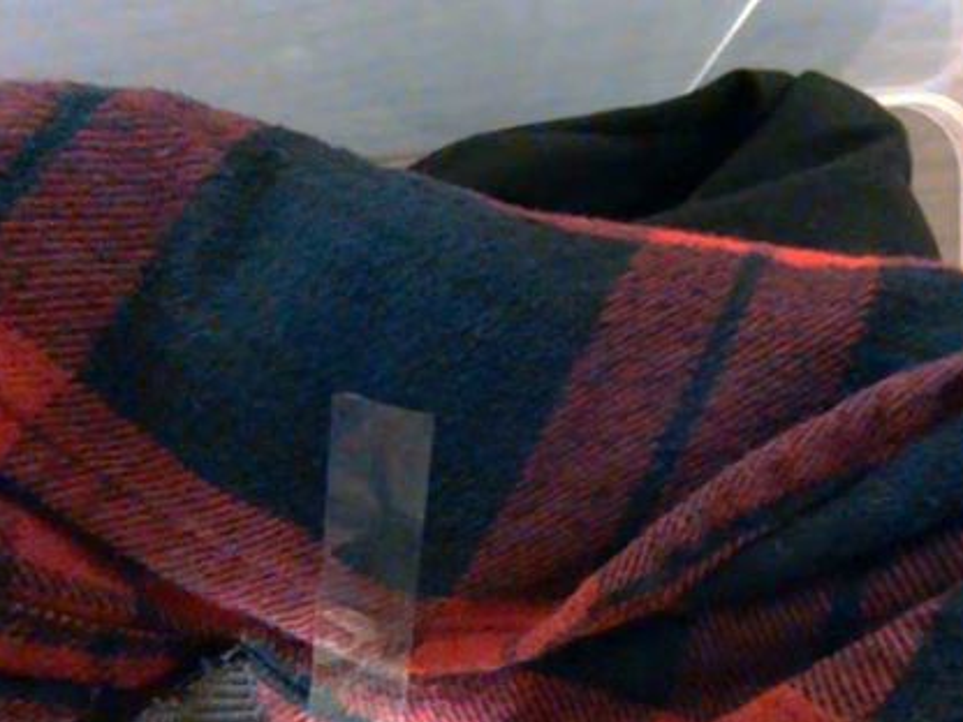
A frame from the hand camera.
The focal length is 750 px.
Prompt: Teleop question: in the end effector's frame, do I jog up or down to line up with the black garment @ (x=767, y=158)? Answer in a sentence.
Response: In the gripper frame, pointing straight at the black garment @ (x=767, y=158) requires the gripper to move up.

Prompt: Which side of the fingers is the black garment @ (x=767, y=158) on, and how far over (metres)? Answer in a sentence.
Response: The left/right displacement of the black garment @ (x=767, y=158) relative to the tool tip is 0.031 metres right.

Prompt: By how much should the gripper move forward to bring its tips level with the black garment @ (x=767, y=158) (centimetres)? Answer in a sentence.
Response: The forward offset of the black garment @ (x=767, y=158) from the gripper's fingertips along the approach axis is 6.6 centimetres.

